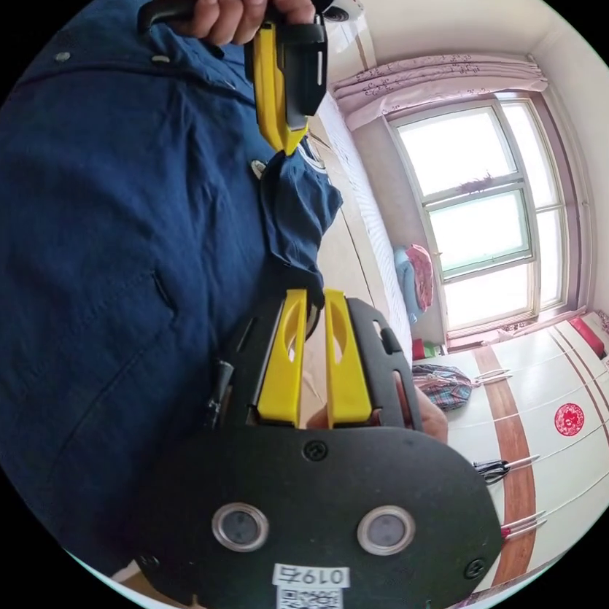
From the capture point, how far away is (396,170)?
265.8cm

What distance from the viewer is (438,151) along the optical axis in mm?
2413

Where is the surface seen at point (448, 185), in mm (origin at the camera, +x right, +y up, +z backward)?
(2517, 2050, -2636)

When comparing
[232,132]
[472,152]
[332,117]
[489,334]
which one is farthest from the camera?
[489,334]

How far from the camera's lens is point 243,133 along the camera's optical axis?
10.55 inches

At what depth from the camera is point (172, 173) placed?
0.161 m

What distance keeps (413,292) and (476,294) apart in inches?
78.08

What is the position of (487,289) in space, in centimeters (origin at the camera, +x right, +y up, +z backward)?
(364.0, 24.6, -306.3)

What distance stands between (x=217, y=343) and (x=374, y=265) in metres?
1.047

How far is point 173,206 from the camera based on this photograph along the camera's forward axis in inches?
6.43

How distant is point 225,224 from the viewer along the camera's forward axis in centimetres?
22.4

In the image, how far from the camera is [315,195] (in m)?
0.460

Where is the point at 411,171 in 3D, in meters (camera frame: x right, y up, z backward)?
(1.772, 2.191, -2.660)

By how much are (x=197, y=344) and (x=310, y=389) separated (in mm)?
217

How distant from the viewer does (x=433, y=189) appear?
2775 mm

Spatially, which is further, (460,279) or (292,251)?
(460,279)

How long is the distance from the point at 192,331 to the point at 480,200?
4.388m

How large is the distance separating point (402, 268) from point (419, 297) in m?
0.525

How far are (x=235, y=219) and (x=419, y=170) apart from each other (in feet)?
12.807

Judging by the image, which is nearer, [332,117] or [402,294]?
[332,117]

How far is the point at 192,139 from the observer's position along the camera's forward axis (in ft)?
0.577

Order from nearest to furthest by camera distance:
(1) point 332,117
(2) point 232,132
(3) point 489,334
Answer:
(2) point 232,132, (1) point 332,117, (3) point 489,334
